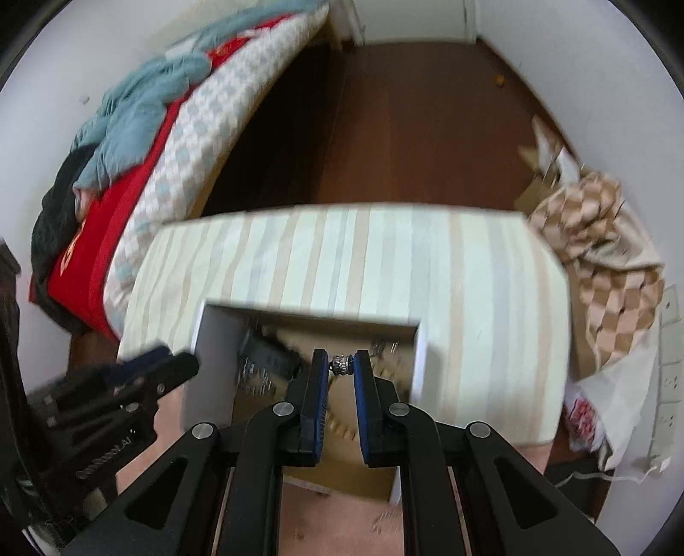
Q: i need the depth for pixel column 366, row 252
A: 25.2 cm.
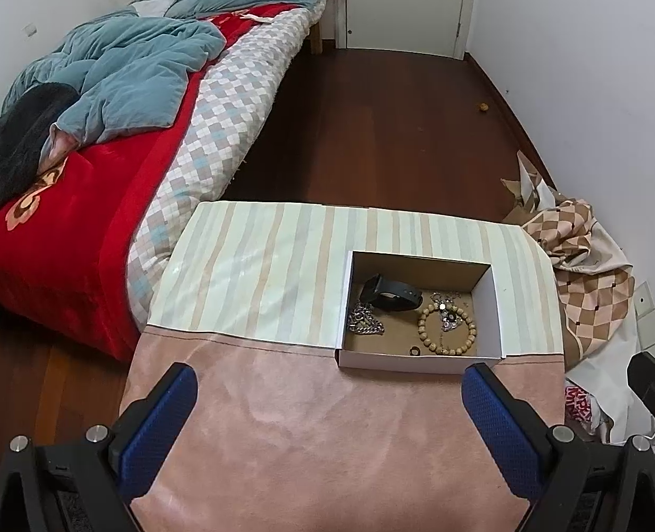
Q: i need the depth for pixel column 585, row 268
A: 63.5 cm.
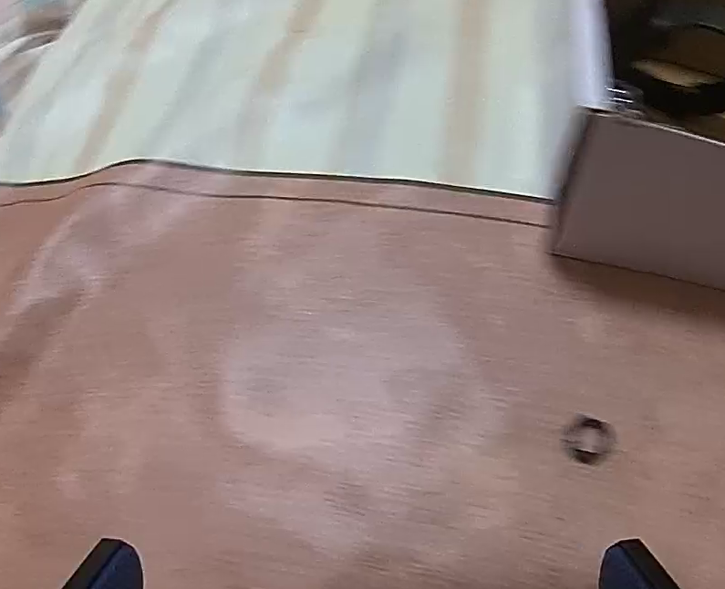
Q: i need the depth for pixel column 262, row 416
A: 16.4 cm.
